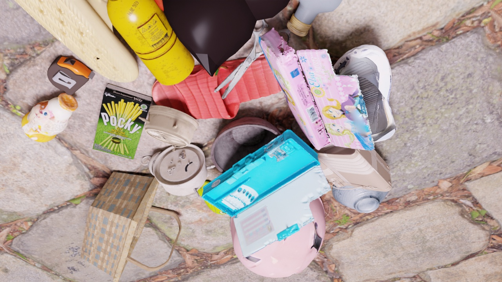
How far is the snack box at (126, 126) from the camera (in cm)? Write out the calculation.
Endpoints: (130, 90), (110, 153)
Real size ≈ 12.7 cm
Apparent size = √((130 − 110)² + (153 − 90)²) = 66 px
Focal length ≈ 360 px
Distance = focal length × real size ÷ apparent size = 360 × 12.7 ÷ 66 = 69.3 cm
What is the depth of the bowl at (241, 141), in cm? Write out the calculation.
Endpoints: (212, 162), (271, 123)
Real size ≈ 13.7 cm
Apparent size = √((271 − 212)² + (162 − 123)²) = 71 px
Distance = focal length × real size ÷ apparent size = 360 × 13.7 ÷ 71 = 69.5 cm
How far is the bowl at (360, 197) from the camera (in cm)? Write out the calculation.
Endpoints: (331, 189), (385, 197)
Real size ≈ 12.4 cm
Apparent size = √((385 − 331)² + (197 − 189)²) = 55 px
Distance = focal length × real size ÷ apparent size = 360 × 12.4 ÷ 55 = 81.2 cm
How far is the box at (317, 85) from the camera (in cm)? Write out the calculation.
Endpoints: (260, 36), (374, 148)
Real size ≈ 25.2 cm
Apparent size = √((374 − 260)² + (148 − 36)²) = 160 px
Distance = focal length × real size ÷ apparent size = 360 × 25.2 ÷ 160 = 56.7 cm
